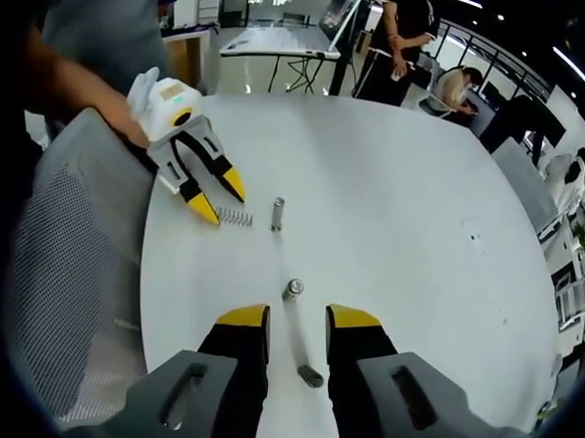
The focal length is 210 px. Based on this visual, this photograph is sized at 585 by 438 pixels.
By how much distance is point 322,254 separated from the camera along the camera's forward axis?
0.269m

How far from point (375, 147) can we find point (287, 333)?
399mm

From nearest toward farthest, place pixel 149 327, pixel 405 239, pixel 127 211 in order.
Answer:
pixel 149 327, pixel 127 211, pixel 405 239

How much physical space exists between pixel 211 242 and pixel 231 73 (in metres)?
2.828

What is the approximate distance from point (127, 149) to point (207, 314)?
26.5cm

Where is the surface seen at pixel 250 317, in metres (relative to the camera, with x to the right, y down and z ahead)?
(-0.020, 0.048, 0.094)

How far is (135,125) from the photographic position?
19.6 centimetres

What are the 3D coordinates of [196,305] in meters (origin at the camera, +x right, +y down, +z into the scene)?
(-0.109, 0.099, 0.211)

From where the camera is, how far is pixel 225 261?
24.6cm

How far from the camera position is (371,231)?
29.9 cm

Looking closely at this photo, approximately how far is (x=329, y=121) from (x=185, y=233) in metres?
0.384

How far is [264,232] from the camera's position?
0.275 metres

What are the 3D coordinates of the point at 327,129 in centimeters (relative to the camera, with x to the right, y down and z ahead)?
(7.6, -19.3, 42.7)

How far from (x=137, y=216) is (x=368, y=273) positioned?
1.115 feet

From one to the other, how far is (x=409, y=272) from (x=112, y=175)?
17.56 inches

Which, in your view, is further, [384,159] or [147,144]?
[384,159]

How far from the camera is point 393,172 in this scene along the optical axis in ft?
1.262

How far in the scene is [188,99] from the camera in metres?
0.171

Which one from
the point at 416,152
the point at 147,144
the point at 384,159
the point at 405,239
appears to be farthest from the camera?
the point at 416,152

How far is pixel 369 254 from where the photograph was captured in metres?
0.278

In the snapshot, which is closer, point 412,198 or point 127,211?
point 127,211

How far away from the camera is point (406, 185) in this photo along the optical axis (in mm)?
370

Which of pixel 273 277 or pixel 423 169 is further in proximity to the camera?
pixel 423 169
